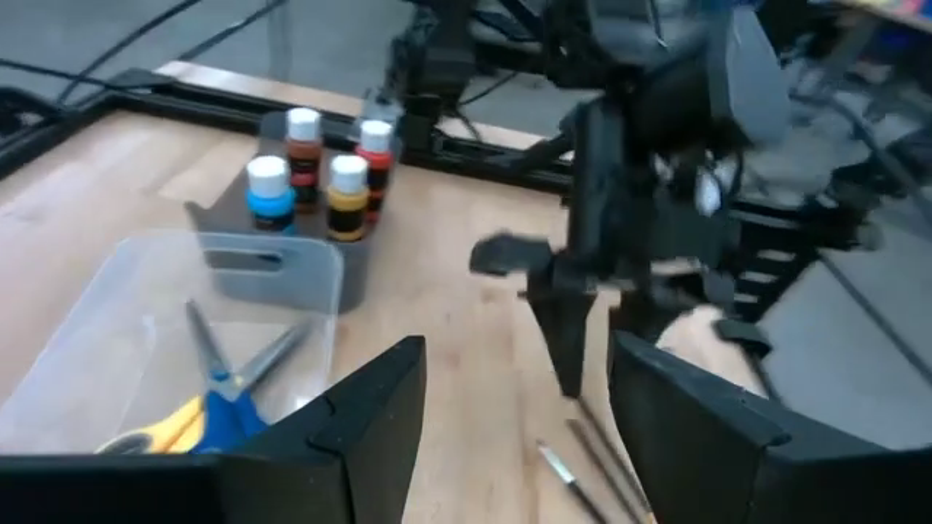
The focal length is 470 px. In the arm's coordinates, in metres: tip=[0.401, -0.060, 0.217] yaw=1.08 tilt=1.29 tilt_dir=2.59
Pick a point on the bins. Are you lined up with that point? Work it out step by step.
Bins: pixel (313, 270)
Where the gripper would land, going straight down: below the image
Offset right in the image ≈ -0.096 m
Offset up in the image ≈ 0.205 m
Image right, in the arm's axes = (cos(yaw), sin(yaw)) = (cos(1.08), sin(1.08)) = (0.471, 0.882)
Image up, in the arm's axes = (-sin(yaw), cos(yaw)) = (-0.882, 0.471)
Move = offset right × image right + offset up × image up = -0.096 × (0.471, 0.882) + 0.205 × (-0.882, 0.471) = (-0.226, 0.012) m
Target = tip + move = (0.401, -0.060) + (-0.226, 0.012) = (0.175, -0.048) m
Distance to move = √((-0.226)² + 0.012²) = 0.226 m
Lined up (within 0.02 m)? 0.226 ≥ 0.02, so no
